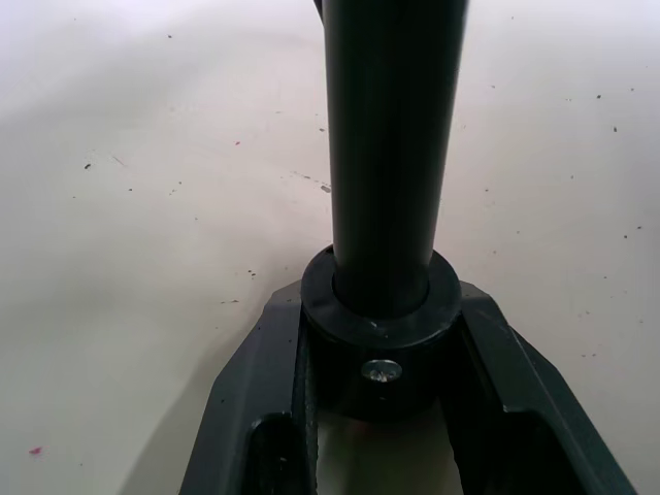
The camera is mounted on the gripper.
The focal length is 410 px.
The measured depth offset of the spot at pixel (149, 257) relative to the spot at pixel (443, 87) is 6.4 centimetres.
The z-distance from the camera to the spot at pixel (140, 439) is 8.6 centimetres.
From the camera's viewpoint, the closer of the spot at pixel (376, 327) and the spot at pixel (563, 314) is the spot at pixel (376, 327).
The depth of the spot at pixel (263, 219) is 12.8 centimetres.
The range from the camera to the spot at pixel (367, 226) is 6.1 centimetres.
